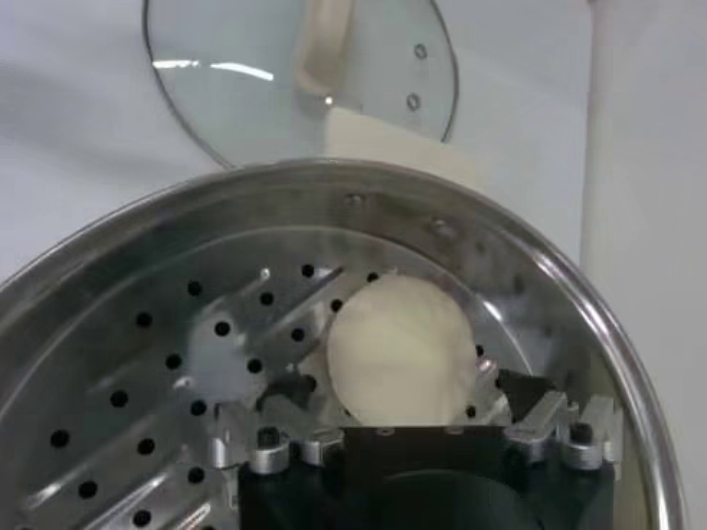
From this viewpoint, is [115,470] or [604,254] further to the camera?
[604,254]

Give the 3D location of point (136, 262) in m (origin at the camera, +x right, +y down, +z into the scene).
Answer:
(-0.093, -0.001, 0.210)

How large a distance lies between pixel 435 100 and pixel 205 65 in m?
0.213

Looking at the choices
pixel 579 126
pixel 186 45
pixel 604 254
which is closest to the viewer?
pixel 186 45

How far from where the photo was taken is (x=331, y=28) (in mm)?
396

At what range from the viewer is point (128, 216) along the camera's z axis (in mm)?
151

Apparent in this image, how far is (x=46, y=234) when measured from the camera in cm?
34.6

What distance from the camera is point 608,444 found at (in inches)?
5.80

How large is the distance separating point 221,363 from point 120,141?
0.775ft

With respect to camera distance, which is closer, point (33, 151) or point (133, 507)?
point (133, 507)

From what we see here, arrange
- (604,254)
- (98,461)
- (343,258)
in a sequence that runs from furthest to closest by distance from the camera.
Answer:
(604,254)
(343,258)
(98,461)

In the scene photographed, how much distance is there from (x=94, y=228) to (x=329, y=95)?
32.2 cm

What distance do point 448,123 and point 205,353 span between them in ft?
1.130

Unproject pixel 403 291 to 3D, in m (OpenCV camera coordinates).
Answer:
(0.025, 0.013, 0.227)

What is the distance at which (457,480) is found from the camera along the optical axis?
131 millimetres

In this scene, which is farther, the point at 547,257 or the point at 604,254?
the point at 604,254

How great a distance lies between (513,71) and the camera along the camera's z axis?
0.505m

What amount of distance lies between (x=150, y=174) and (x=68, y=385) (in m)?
0.214

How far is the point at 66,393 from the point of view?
19.9 cm

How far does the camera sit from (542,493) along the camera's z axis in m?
0.132

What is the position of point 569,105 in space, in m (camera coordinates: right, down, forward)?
(0.244, -0.179, 0.520)

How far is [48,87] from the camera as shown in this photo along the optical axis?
36.6cm

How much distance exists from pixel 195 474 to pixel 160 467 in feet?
0.048
